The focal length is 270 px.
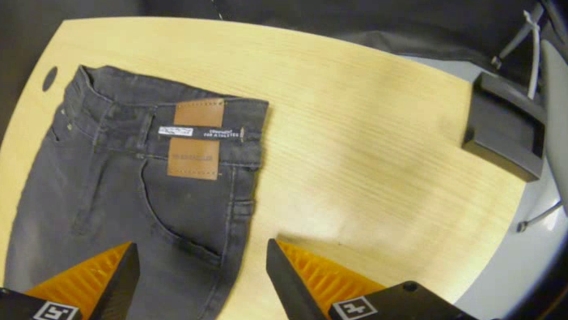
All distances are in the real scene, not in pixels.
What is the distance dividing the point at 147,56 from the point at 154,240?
0.705 feet

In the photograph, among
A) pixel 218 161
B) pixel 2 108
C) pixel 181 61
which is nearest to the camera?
pixel 218 161

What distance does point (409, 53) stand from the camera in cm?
85.0

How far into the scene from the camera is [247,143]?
0.179 meters

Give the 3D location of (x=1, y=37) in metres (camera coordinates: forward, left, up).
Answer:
(0.222, 0.549, 0.289)

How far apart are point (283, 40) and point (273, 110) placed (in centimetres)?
7.0

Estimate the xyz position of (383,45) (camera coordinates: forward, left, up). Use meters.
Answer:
(0.851, -0.417, 0.459)

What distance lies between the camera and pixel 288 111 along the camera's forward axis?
183 millimetres

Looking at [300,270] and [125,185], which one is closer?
[300,270]

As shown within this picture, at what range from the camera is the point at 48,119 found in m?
0.274

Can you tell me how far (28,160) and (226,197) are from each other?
0.391 metres

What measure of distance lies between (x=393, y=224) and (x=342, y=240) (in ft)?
0.117

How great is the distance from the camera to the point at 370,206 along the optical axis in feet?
0.527

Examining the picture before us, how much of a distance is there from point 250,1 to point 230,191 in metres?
0.817

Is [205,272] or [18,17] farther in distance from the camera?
[18,17]

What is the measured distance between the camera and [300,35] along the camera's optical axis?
189 millimetres

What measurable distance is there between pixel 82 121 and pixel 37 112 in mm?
204

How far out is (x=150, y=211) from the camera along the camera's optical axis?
19.0cm

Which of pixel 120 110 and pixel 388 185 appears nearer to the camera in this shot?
pixel 388 185

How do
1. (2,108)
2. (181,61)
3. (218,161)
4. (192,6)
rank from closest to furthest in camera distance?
(218,161)
(181,61)
(2,108)
(192,6)

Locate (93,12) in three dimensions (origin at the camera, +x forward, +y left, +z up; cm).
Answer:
(39.8, 42.6, 41.1)

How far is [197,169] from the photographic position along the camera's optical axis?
186 millimetres

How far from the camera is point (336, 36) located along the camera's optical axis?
88.4 centimetres
